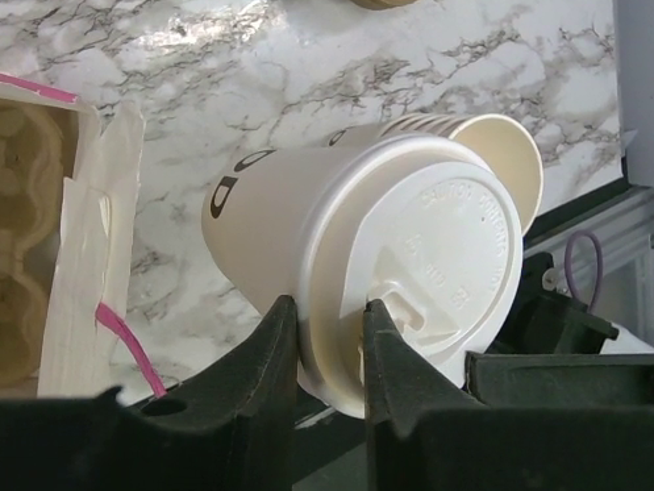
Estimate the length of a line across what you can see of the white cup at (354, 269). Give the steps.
Actual size ≈ 9.1 cm
Endpoints: (252, 303), (517, 217)
Apparent size = sqrt((517 - 252)^2 + (303 - 217)^2) = 279 px
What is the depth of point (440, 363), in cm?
17.0
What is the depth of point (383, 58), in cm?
47.5
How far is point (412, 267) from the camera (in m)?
0.150
